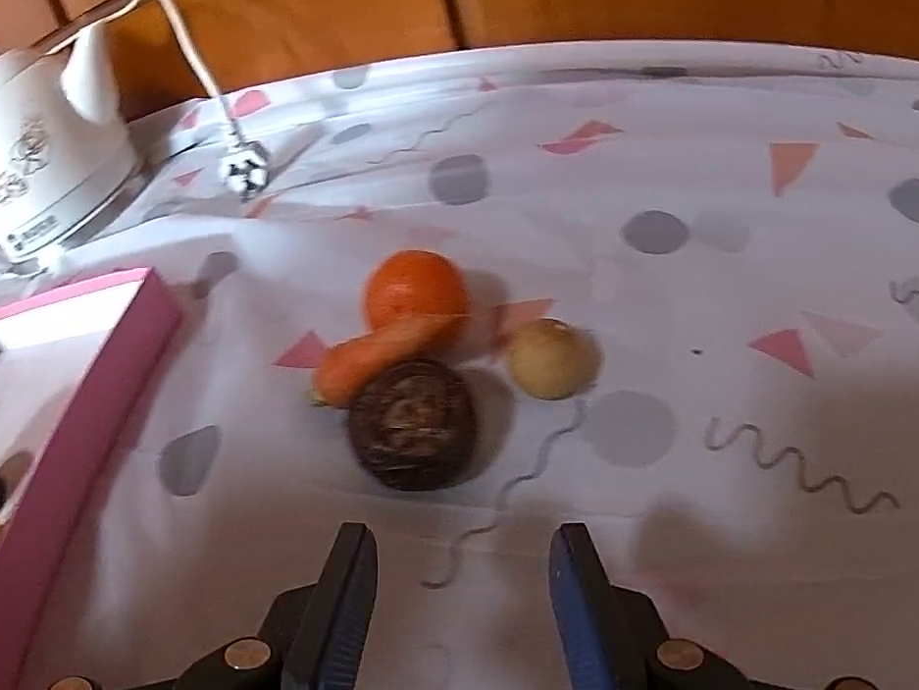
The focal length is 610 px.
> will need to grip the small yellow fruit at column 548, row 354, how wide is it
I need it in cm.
2.9 cm
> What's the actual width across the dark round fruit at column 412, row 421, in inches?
1.5 in
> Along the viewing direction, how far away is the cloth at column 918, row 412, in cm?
16.4 cm
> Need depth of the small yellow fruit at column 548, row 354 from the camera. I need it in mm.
194 mm
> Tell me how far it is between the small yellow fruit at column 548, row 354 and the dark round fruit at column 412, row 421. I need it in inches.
1.9 in
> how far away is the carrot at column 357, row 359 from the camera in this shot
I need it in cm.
20.1 cm
